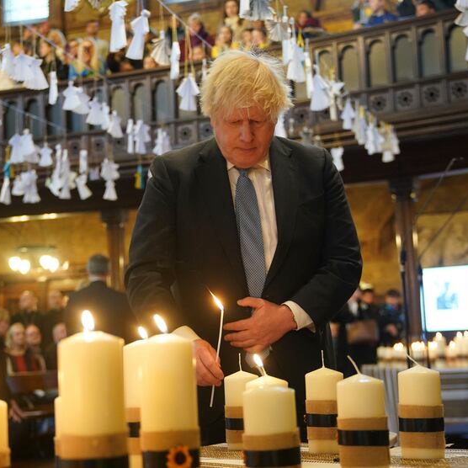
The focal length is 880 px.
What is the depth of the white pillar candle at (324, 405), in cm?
178.7
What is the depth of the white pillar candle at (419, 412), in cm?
169.6
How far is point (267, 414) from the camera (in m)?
1.323
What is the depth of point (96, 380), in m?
1.038
